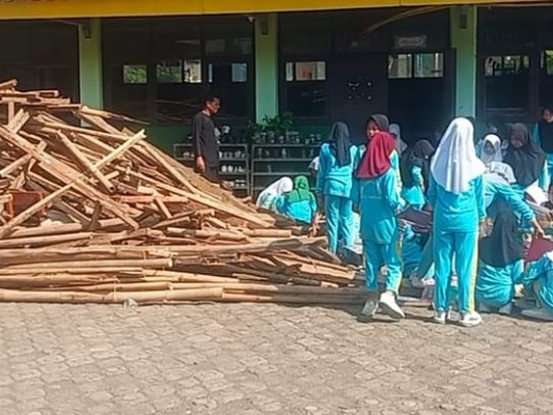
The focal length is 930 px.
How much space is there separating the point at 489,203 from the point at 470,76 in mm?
7250

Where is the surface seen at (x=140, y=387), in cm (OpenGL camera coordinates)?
(-95, -126, -652)

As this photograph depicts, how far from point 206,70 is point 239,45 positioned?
2.34 ft

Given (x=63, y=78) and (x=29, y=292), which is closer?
(x=29, y=292)

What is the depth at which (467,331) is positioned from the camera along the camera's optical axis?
7960mm

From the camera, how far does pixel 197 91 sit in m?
16.4

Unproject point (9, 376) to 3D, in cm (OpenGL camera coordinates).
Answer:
(-196, -124, -680)

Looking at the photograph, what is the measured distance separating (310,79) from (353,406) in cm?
1060

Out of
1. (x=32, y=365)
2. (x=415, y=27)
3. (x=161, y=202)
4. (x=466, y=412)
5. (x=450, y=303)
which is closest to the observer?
(x=466, y=412)

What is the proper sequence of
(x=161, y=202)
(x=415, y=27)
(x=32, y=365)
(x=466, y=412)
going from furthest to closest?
(x=415, y=27), (x=161, y=202), (x=32, y=365), (x=466, y=412)

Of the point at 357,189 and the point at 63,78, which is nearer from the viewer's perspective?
the point at 357,189

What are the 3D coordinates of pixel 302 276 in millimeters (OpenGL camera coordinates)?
(263, -701, -9475)

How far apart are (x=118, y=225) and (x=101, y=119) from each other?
331cm

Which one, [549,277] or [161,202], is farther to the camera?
[161,202]

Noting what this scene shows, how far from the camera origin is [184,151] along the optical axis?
16.0m

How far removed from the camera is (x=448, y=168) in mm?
8000

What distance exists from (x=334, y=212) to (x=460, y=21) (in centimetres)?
579

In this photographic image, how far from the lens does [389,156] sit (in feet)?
28.2

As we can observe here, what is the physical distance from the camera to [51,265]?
368 inches

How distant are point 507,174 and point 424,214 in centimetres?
138

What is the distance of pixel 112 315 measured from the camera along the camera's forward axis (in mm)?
8623

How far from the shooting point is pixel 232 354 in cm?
732

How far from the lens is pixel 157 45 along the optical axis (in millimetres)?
16356
